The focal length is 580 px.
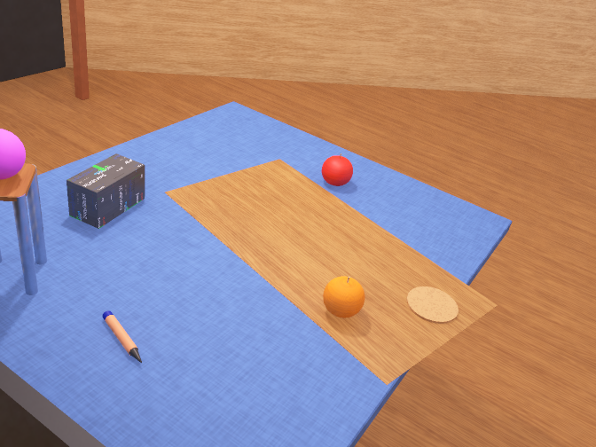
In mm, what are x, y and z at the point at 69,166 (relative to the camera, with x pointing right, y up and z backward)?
(-448, 112, -1154)

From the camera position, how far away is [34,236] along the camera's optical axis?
2.879 ft

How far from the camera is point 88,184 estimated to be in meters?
0.978

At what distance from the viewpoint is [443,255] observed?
1.088 metres

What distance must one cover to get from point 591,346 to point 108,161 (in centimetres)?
164.9

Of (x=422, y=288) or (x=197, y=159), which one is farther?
(x=197, y=159)

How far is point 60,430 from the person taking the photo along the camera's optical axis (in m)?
0.541

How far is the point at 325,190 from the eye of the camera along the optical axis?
4.014 ft

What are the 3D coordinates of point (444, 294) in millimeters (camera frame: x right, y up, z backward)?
(249, -119, -986)

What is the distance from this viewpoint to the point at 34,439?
0.574m

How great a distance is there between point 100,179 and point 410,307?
0.560m

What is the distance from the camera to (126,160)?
1061 millimetres

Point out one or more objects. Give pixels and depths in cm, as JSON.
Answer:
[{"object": "box", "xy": [105, 190], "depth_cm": 98.1}, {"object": "marker", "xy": [121, 335], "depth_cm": 79.4}, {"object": "coaster", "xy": [432, 304], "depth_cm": 95.8}]

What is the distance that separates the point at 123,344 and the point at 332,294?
0.999 ft

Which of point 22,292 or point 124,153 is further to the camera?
point 124,153

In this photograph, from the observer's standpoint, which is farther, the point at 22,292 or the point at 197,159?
the point at 197,159

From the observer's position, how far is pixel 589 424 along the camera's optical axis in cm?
163.6

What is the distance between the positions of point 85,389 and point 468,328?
1.435 meters
